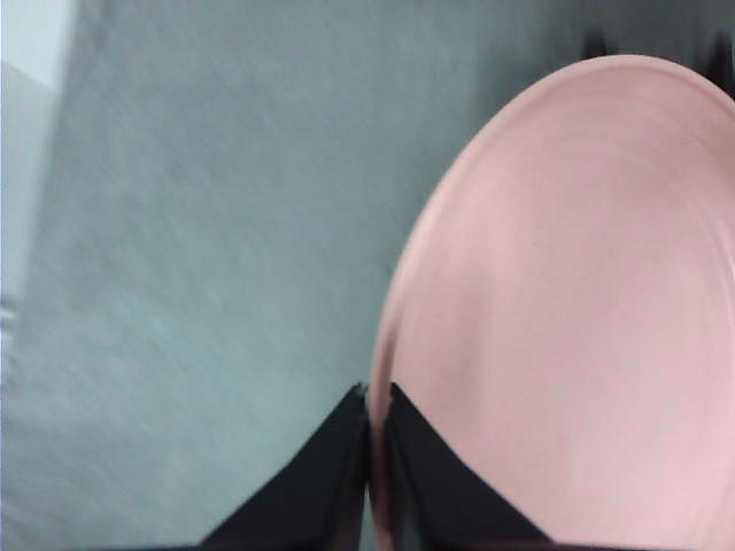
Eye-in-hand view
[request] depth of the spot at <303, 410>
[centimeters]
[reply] 38.8 centimeters
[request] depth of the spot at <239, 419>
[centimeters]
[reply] 39.9 centimeters
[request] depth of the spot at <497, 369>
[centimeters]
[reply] 15.7 centimeters
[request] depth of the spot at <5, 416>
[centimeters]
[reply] 44.0 centimeters
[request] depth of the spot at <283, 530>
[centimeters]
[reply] 7.0 centimeters
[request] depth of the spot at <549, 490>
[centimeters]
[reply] 15.9 centimeters
